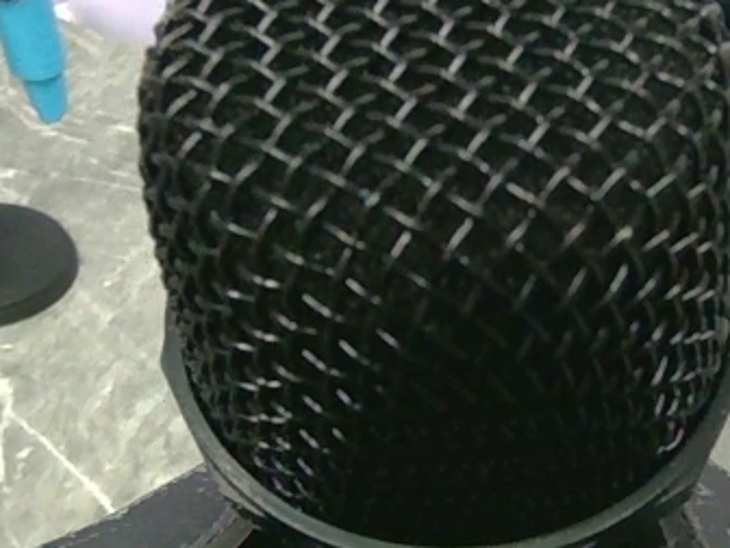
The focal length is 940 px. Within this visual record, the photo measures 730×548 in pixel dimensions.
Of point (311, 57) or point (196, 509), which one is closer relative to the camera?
point (311, 57)

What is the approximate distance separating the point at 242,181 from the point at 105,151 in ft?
2.422

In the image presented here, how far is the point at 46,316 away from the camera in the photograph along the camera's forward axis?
0.637 m

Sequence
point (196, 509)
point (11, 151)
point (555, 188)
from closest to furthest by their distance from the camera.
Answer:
point (555, 188)
point (196, 509)
point (11, 151)

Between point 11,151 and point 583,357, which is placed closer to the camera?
point 583,357

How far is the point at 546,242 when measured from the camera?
0.197 feet

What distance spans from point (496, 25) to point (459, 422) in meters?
0.028

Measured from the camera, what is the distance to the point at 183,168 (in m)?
0.069

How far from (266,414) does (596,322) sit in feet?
0.085

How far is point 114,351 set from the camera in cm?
61.8

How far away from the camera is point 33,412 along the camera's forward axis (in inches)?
22.81

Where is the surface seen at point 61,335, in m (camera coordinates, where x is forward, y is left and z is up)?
(0.625, 0.185, -0.039)

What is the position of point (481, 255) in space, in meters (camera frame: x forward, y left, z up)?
(0.060, -0.008, 0.001)

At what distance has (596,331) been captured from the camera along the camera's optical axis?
63mm

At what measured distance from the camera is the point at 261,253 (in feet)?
0.214

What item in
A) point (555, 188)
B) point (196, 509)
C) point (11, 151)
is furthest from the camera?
point (11, 151)

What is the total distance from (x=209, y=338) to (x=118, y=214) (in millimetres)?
667

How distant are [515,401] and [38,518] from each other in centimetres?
51.0

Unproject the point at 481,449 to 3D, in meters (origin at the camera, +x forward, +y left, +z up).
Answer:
(0.069, -0.009, -0.013)

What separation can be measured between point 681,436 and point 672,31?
1.31 inches

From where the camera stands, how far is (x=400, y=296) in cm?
6.2

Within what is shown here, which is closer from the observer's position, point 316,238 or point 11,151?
point 316,238

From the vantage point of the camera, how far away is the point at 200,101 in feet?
0.225
